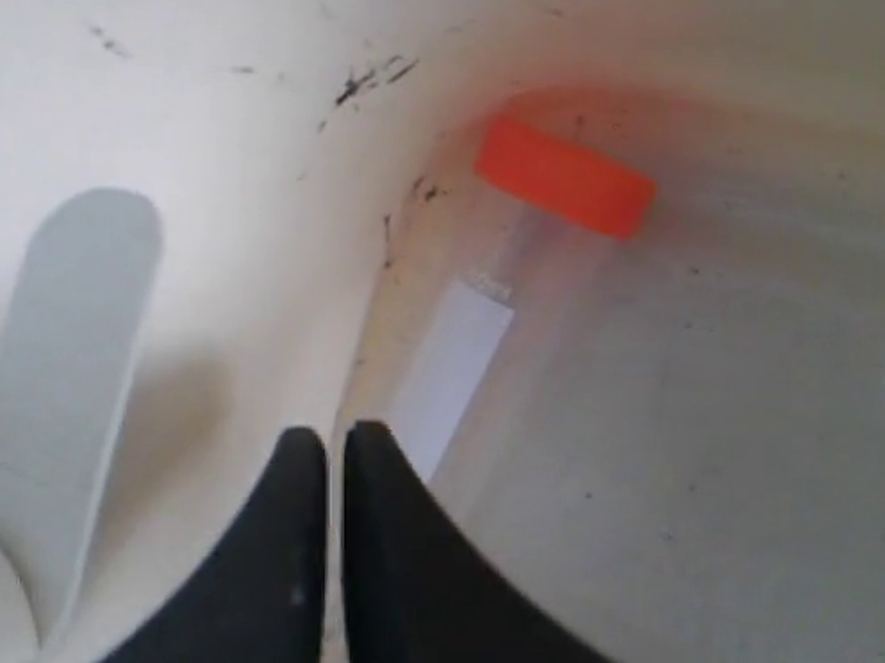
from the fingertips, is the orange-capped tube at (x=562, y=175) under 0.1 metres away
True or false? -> True.
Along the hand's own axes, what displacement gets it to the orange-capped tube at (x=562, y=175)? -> Right 0.047 metres, up 0.026 metres and forward 0.066 metres.
